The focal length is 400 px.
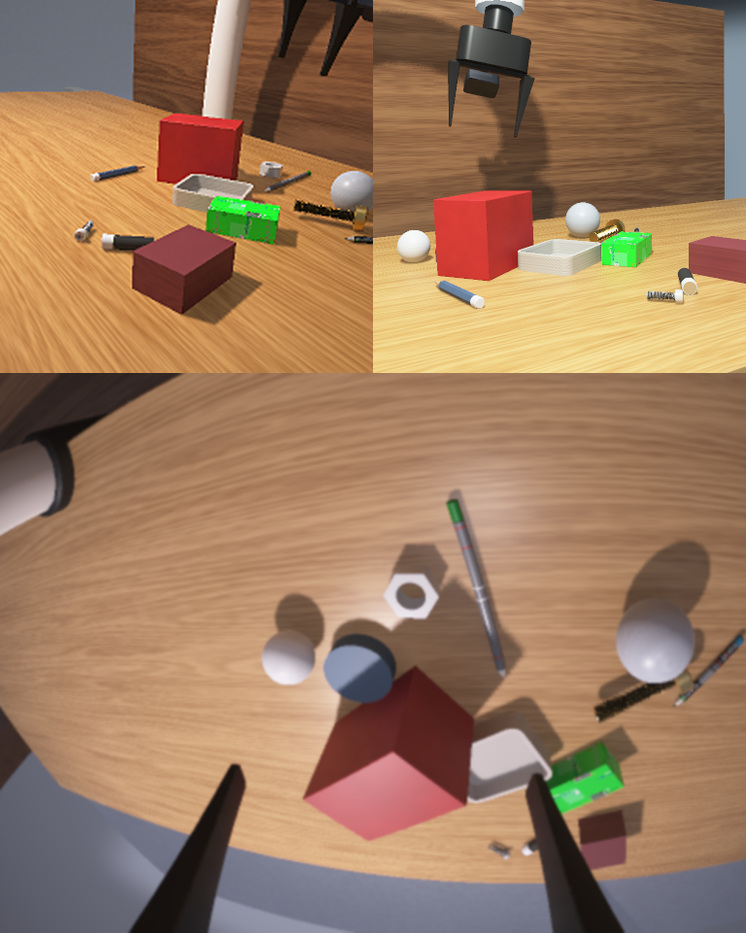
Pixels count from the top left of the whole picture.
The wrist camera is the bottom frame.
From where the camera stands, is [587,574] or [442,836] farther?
[442,836]

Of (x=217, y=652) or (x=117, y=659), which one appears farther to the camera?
(x=117, y=659)

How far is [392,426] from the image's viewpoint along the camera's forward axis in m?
0.217

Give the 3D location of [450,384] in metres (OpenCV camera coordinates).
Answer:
(0.043, -0.156, 0.194)

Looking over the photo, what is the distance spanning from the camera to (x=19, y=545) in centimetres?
35.6

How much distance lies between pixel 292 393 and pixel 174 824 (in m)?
0.759

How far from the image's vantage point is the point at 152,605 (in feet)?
1.146

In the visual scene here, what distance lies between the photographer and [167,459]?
0.851ft

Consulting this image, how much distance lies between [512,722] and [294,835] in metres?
0.396

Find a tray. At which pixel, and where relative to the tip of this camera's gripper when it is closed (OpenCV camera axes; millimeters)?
[505, 755], offset (117, 52, 220)

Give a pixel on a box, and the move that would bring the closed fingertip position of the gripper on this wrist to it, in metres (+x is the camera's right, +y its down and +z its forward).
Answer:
(395, 761), offset (0.010, 0.026, 0.121)

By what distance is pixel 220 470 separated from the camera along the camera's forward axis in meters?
0.257

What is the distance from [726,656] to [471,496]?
0.782 ft

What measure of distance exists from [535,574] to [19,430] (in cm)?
91.2

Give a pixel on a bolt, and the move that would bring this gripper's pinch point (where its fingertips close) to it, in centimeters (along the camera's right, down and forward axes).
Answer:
[641,694], offset (19.8, -1.1, 12.9)

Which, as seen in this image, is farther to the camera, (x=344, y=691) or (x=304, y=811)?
(x=304, y=811)

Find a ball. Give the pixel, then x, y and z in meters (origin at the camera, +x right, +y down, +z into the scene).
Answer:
[655,640], at (0.168, -0.008, 0.199)

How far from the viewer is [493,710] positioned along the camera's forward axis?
322 mm

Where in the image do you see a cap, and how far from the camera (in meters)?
(360, 667), 0.307 meters

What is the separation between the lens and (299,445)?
23.6cm

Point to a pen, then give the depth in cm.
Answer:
(477, 583), 25.5 cm

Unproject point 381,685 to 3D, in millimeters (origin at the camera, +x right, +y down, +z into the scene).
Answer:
(7, 26, 313)

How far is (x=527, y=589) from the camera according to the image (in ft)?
0.839
